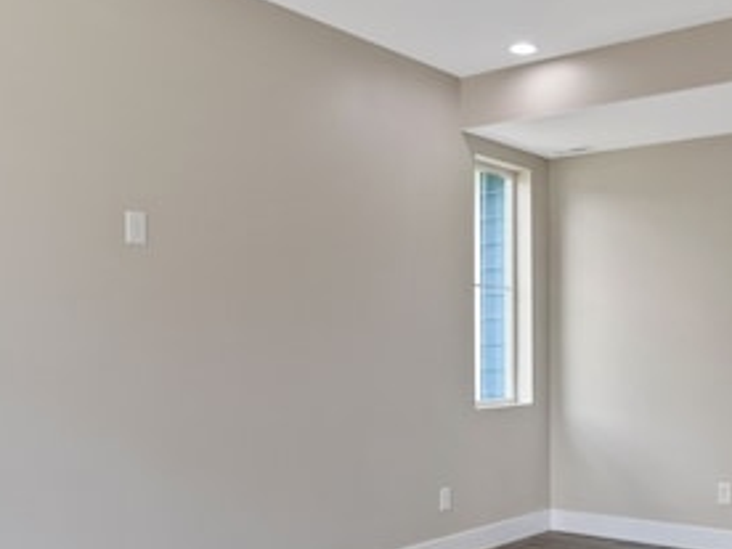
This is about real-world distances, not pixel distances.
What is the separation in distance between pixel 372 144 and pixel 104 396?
74.3 inches

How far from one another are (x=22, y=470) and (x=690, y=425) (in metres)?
3.56

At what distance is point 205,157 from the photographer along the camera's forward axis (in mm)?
3930

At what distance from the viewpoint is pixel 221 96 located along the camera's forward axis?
13.1 ft

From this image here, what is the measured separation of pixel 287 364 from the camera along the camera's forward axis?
13.6 feet

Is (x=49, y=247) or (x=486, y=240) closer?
(x=49, y=247)

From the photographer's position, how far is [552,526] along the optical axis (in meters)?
5.56

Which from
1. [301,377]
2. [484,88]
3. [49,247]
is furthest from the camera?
[484,88]

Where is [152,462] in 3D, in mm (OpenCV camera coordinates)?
(-836, 775, 3665)

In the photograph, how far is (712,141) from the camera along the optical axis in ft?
16.2

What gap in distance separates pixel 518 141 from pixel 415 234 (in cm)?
103

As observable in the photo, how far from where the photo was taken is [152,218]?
3752 millimetres

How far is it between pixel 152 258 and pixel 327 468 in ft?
4.38

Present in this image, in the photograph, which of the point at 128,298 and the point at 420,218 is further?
the point at 420,218

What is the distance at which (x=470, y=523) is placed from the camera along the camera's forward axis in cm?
504

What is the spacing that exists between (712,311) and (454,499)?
192cm

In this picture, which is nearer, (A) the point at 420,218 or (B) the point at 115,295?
(B) the point at 115,295

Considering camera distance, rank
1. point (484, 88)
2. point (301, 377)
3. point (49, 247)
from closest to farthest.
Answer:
point (49, 247), point (301, 377), point (484, 88)

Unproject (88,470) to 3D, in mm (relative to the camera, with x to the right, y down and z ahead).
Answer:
(-1021, 758, 3483)

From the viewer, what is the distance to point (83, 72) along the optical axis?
3604 millimetres

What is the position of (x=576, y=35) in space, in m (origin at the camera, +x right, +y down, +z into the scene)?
(1.07, -1.20, 4.26)

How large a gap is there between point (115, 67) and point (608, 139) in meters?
2.78

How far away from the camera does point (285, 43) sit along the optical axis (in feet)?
14.0
